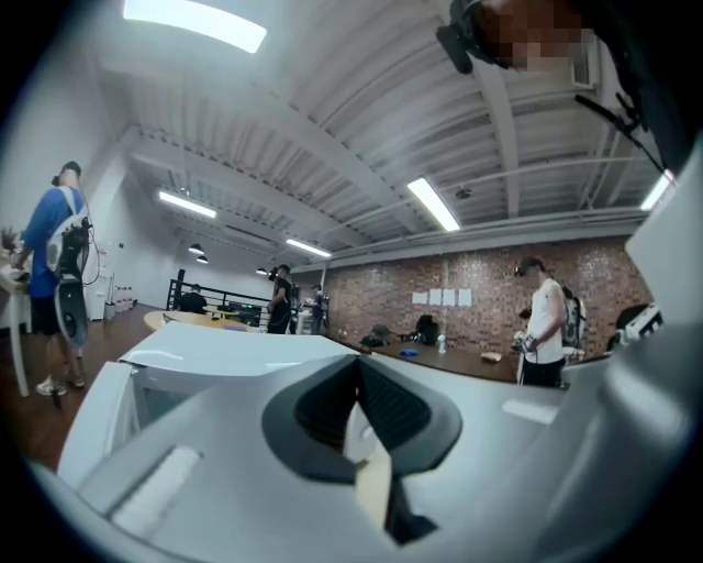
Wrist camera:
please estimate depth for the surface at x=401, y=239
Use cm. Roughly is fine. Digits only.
301
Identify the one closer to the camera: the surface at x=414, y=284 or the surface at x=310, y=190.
surface at x=310, y=190
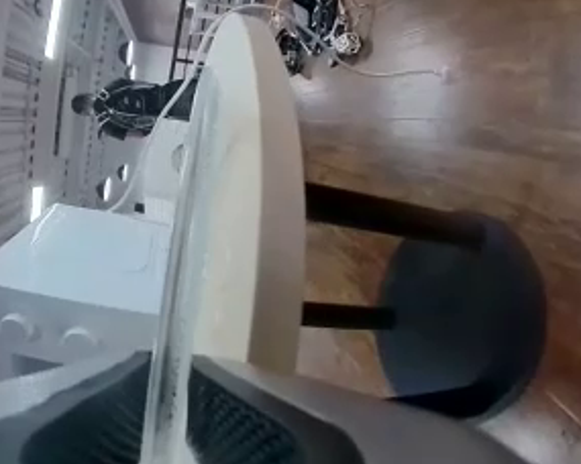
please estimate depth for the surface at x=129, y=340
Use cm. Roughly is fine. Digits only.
27
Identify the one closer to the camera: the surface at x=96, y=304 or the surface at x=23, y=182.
surface at x=96, y=304
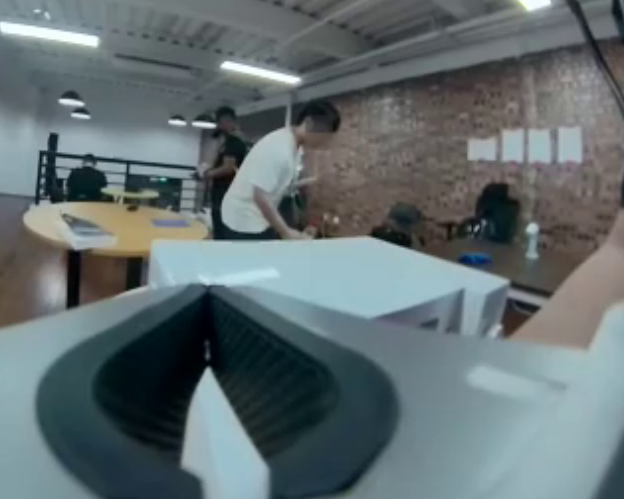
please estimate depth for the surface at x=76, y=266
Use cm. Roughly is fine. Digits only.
123
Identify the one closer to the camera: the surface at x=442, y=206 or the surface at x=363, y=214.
surface at x=442, y=206
